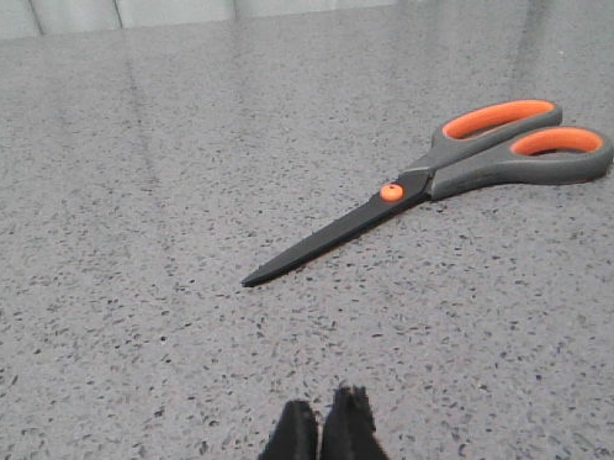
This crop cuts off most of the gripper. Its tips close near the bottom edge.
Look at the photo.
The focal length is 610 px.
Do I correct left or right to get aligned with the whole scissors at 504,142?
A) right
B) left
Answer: A
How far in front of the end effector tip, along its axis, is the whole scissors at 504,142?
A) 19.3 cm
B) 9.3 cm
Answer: A
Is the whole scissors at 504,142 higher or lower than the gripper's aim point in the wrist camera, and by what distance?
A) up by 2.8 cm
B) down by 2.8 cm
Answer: A
